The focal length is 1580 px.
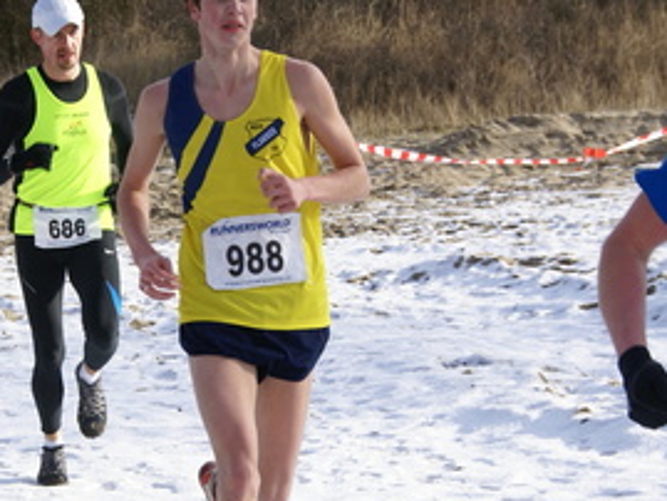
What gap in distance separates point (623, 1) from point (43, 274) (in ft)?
62.1

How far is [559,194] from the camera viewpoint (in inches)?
545

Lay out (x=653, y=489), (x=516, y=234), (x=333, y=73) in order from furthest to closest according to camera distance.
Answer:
(x=333, y=73)
(x=516, y=234)
(x=653, y=489)

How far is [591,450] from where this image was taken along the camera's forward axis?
22.4 ft

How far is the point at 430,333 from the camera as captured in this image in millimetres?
9427

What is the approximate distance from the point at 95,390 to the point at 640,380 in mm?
4327

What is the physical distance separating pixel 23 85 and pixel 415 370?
2981mm

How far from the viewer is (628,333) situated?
3.18m

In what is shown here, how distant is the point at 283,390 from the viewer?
13.5ft

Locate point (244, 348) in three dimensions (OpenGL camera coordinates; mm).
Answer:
(-228, -251, -4045)

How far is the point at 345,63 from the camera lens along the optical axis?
23155mm

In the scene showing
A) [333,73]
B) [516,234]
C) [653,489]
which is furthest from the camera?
[333,73]

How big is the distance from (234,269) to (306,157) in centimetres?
37

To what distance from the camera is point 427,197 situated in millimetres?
14860

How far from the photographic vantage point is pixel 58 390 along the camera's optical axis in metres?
6.62

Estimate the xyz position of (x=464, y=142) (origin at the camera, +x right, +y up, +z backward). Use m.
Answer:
(1.42, 1.17, -17.53)

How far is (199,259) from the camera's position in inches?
162

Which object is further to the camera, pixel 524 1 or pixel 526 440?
pixel 524 1

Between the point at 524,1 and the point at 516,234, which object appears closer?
the point at 516,234

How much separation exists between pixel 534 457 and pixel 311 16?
19.6 meters

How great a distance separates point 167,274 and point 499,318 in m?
5.65

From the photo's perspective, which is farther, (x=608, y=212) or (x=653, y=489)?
(x=608, y=212)

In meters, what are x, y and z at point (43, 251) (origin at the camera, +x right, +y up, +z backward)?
(-1.20, 0.00, -6.47)
